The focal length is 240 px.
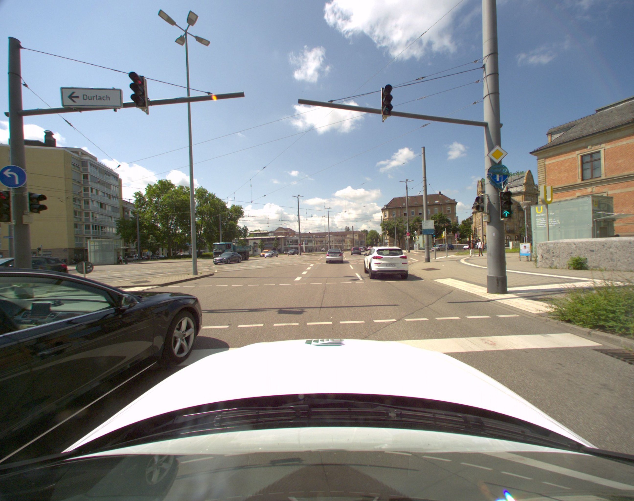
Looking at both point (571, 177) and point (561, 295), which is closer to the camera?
point (561, 295)

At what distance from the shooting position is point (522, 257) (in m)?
16.9

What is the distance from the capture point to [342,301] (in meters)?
6.88

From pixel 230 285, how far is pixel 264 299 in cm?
390

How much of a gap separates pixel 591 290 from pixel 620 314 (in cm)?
86

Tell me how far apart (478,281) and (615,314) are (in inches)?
238

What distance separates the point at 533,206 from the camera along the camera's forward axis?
19068 mm

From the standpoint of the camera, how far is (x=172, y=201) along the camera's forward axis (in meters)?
53.5

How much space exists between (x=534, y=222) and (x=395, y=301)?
1975 cm

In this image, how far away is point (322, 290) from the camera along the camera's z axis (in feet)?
28.4

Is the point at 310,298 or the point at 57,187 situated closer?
the point at 310,298

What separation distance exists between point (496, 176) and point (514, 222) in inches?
3658

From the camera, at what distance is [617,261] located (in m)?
9.99

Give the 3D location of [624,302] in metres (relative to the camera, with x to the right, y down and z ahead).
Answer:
(5.32, 0.93, 4.16)

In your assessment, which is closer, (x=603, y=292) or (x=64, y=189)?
(x=603, y=292)

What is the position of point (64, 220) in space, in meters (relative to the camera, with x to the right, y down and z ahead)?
(-50.72, -5.53, 46.76)

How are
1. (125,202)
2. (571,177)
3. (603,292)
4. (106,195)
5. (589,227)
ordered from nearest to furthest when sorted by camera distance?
(603,292) → (589,227) → (571,177) → (106,195) → (125,202)

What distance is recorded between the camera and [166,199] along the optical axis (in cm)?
5395

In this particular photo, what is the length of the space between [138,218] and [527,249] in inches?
2757

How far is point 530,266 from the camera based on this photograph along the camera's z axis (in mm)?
13409

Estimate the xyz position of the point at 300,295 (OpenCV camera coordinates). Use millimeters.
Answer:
(-689, 1512, 7844)

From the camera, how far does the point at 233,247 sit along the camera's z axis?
36029 millimetres

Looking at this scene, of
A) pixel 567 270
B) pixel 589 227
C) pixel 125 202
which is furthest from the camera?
pixel 125 202
